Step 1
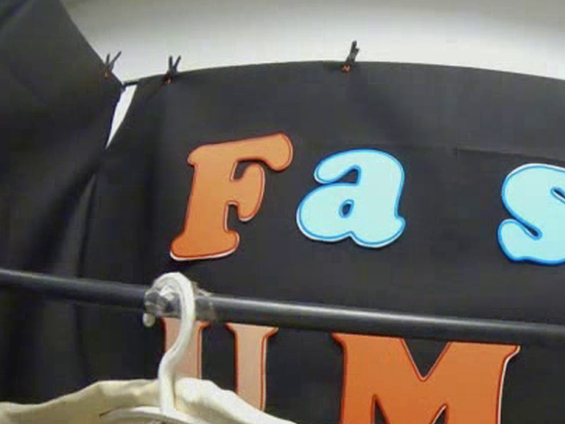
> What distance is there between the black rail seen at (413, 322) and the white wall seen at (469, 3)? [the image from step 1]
160.7 centimeters
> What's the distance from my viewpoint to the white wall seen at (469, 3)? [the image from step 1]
144.7 centimeters
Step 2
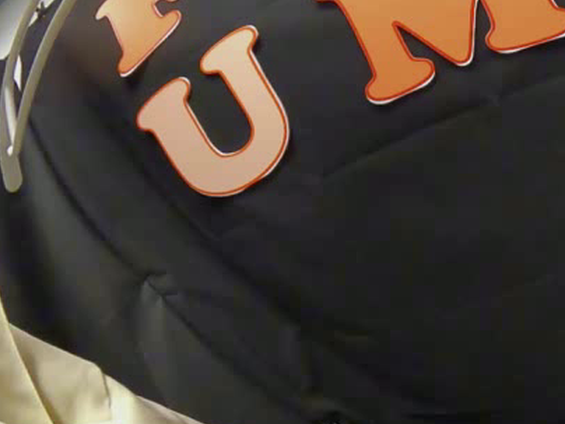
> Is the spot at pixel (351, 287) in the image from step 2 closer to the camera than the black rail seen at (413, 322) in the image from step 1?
no
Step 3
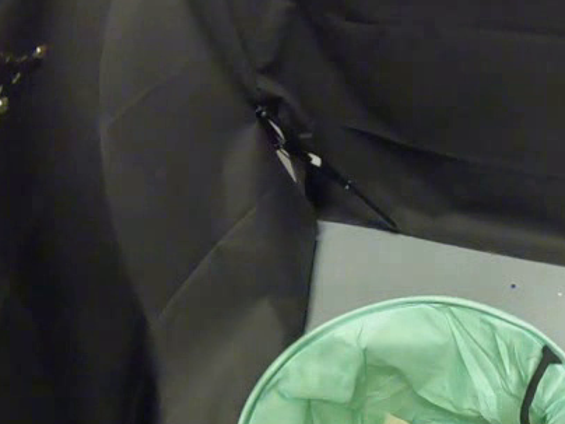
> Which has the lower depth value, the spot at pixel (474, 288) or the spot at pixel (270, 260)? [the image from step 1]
the spot at pixel (474, 288)
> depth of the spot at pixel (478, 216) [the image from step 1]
86.7 centimeters
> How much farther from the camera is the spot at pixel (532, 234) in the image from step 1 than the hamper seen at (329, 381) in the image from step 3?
29.7 centimeters
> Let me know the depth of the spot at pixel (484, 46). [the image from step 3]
62.1 centimeters
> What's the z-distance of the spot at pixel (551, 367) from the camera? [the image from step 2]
71.6 centimeters
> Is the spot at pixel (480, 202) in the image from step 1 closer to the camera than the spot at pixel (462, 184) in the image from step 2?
no
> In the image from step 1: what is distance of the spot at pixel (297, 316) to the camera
29.7 centimeters
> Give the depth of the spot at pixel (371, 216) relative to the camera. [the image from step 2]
80.0 centimeters
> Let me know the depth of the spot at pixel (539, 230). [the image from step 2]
67.2 centimeters
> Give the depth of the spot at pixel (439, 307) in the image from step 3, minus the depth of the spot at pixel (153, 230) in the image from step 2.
-51.2 centimeters
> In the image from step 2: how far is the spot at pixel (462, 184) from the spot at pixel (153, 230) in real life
63.5 centimeters
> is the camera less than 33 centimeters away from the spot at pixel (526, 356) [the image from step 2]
no
